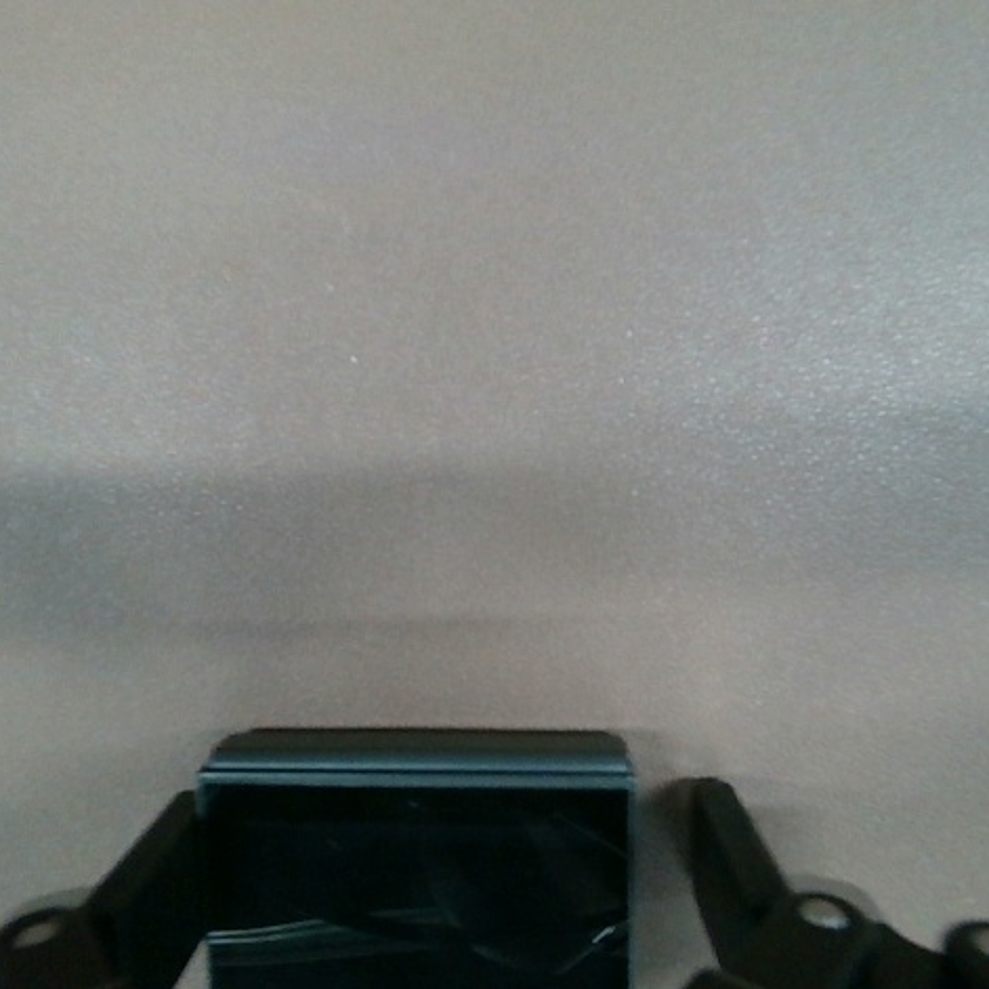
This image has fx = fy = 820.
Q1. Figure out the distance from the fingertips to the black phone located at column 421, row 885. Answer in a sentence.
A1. The gap between the jaw tips and the black phone located at column 421, row 885 is about 34 millimetres.

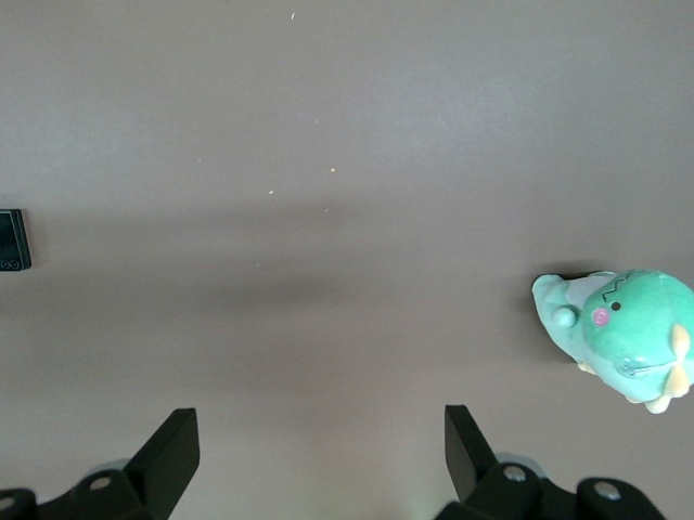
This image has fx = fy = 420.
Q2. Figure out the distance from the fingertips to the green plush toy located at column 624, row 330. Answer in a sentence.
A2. The gap between the jaw tips and the green plush toy located at column 624, row 330 is about 335 millimetres.

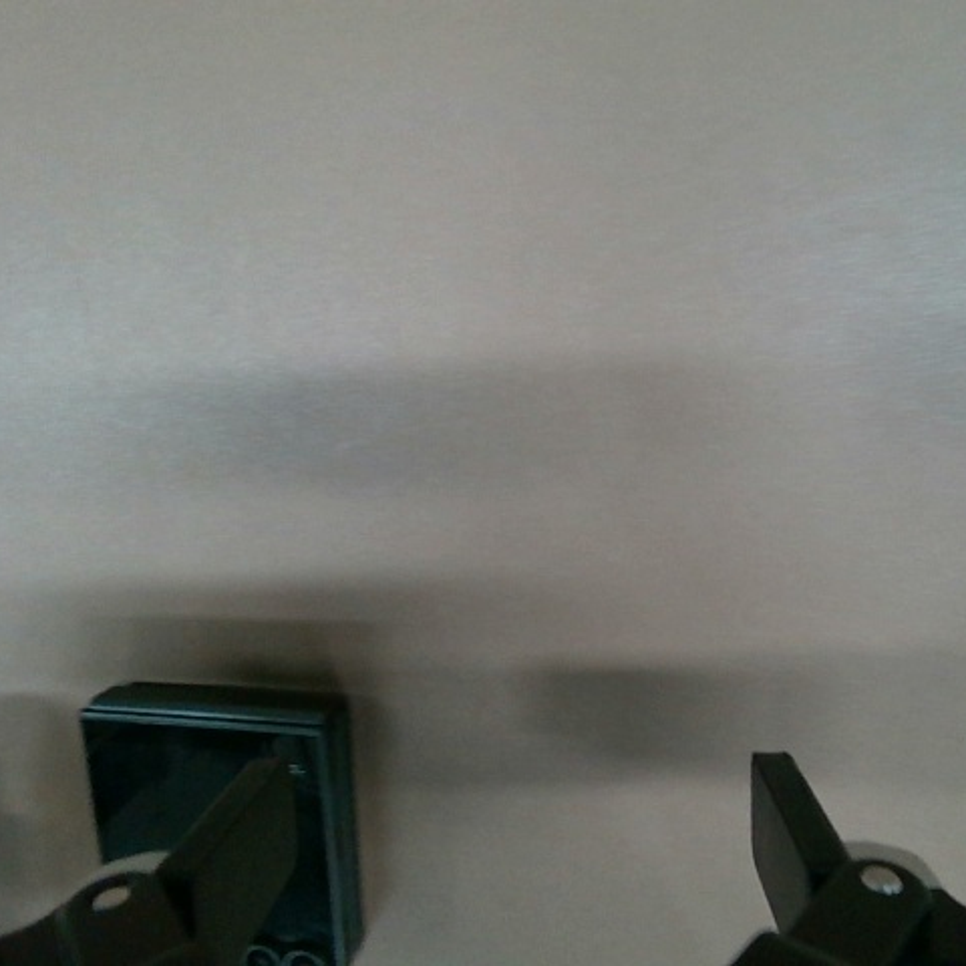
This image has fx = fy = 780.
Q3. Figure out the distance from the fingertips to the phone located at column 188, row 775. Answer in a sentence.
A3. The gap between the jaw tips and the phone located at column 188, row 775 is about 103 millimetres.

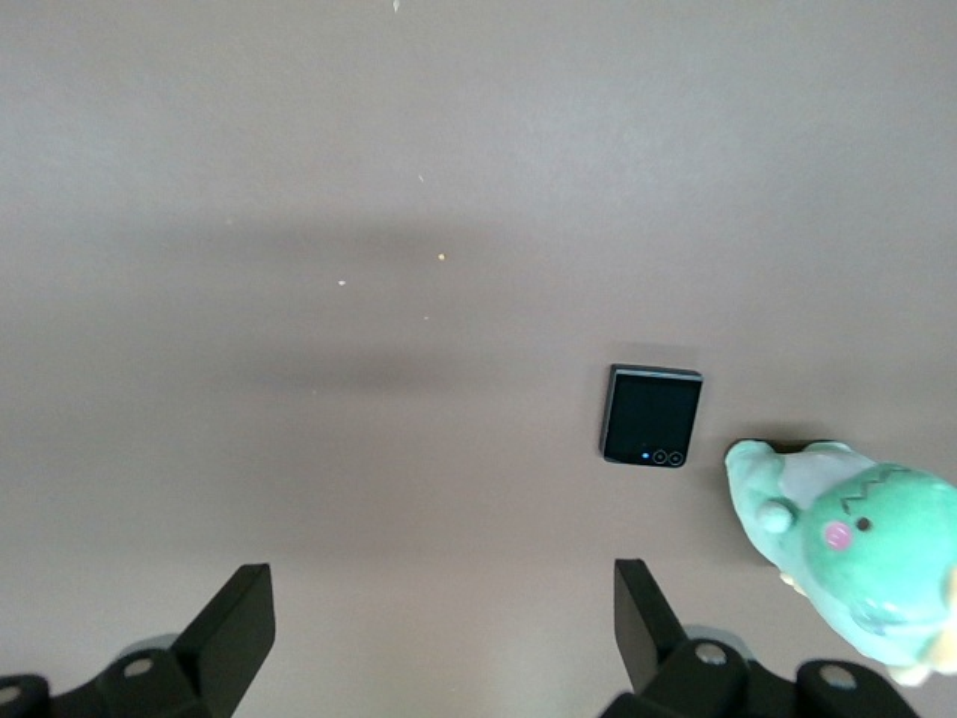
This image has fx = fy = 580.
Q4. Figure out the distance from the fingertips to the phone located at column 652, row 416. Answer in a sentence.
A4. The gap between the jaw tips and the phone located at column 652, row 416 is about 344 millimetres.

